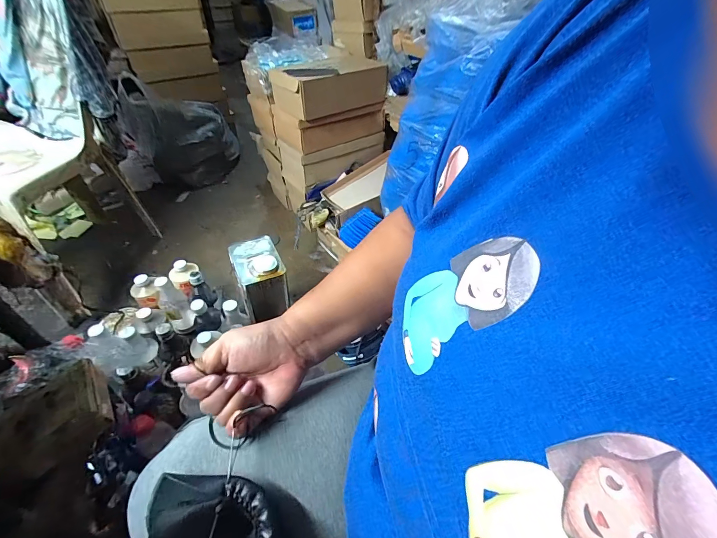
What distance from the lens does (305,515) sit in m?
0.30

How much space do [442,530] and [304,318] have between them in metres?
0.21

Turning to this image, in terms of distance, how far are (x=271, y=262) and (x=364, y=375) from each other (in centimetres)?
49.5

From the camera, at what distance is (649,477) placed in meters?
0.10

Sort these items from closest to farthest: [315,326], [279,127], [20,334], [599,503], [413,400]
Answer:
[599,503], [413,400], [315,326], [20,334], [279,127]

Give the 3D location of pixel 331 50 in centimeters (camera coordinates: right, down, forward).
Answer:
(-8.9, -73.0, 113.1)

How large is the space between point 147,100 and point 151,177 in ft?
0.96

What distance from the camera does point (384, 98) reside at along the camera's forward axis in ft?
3.55

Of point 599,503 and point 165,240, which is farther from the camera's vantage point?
point 165,240

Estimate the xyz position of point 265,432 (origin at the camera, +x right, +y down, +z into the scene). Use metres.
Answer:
(-0.088, 0.156, 0.323)

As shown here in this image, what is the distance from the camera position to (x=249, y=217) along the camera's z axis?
1328 mm

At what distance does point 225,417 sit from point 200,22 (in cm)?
181.8

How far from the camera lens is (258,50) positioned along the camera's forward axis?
1078mm

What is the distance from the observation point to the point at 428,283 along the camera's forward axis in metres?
0.20

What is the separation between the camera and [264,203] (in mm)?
1378

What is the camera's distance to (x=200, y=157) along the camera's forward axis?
1.42m

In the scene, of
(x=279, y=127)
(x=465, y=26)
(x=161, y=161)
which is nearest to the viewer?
(x=465, y=26)

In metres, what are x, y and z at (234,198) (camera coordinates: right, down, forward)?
(-0.509, -0.288, 1.388)

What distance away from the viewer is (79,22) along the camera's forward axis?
777 mm

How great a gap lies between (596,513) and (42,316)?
1206 mm

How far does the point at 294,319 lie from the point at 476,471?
222 mm

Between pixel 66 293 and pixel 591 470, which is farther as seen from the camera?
pixel 66 293

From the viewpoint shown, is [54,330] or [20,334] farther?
[54,330]
